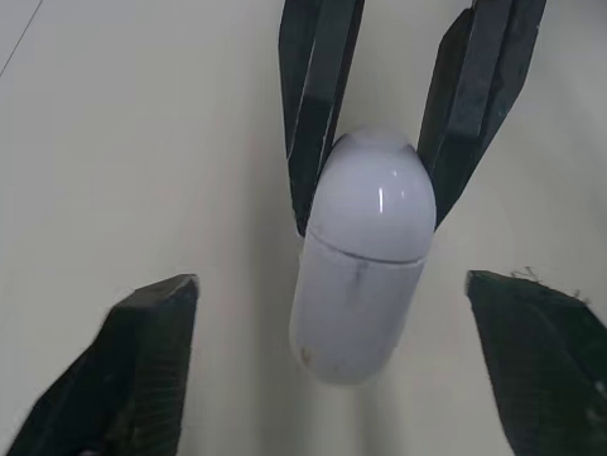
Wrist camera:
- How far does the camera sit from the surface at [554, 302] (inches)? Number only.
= 3.0
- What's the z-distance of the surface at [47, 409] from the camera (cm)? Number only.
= 6.2
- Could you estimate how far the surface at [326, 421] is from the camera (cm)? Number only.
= 17.5
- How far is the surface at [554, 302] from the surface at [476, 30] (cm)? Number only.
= 5.1
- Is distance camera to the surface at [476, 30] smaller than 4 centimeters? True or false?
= False
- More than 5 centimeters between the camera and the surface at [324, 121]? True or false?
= True
